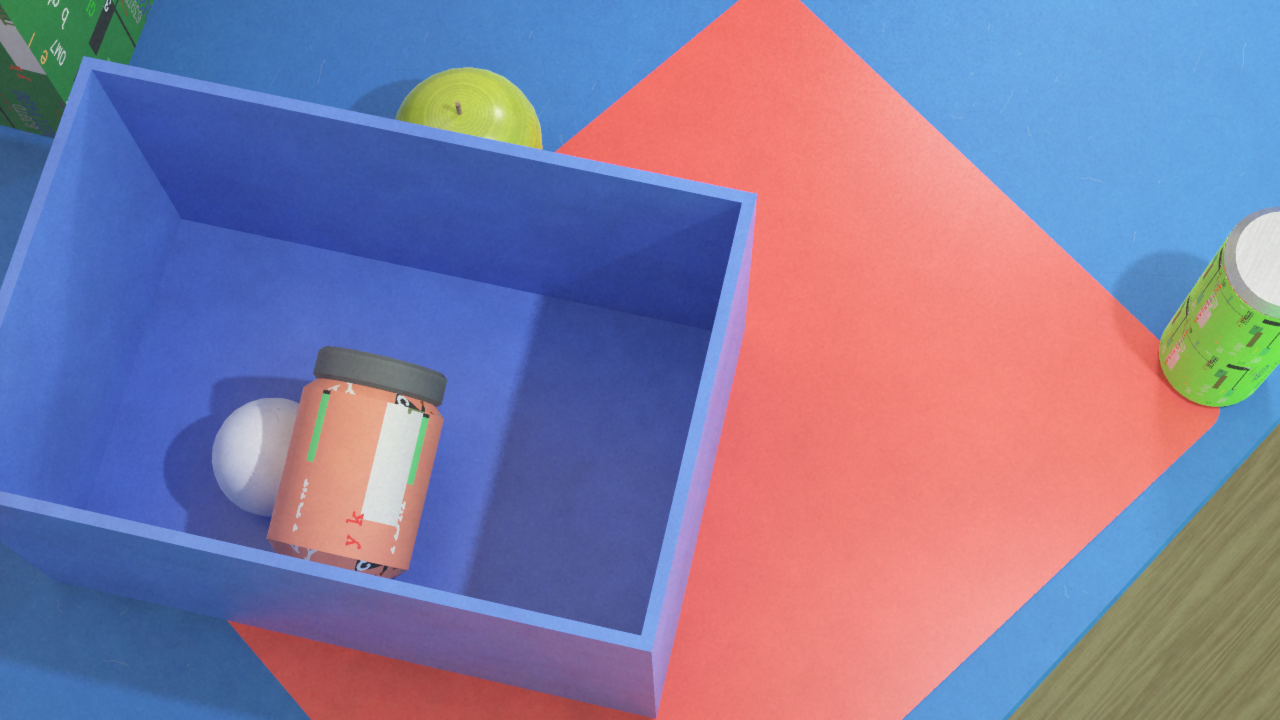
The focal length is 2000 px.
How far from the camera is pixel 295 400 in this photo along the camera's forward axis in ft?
3.271

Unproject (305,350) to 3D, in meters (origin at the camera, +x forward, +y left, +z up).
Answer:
(1.005, 0.168, 0.005)

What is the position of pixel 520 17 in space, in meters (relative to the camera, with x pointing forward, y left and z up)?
(1.068, 0.064, 0.183)

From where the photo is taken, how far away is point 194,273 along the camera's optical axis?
40.15 inches

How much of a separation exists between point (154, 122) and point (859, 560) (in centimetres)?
39.0

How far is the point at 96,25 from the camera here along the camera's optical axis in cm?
101.0

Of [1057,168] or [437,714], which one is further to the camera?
[1057,168]

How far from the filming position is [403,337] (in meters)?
1.007

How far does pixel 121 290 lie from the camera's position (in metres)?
0.965

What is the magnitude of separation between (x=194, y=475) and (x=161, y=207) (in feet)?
0.441

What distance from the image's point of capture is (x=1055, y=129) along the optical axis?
1042mm

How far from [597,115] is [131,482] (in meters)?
0.302

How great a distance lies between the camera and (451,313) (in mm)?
1010

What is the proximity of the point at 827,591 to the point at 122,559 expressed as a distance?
33.0 cm

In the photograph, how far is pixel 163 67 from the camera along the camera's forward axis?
106.3cm

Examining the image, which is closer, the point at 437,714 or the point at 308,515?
the point at 308,515

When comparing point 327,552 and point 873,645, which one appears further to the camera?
point 873,645

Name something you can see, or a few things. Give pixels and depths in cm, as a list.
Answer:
- can [1229,318]: 89.2 cm
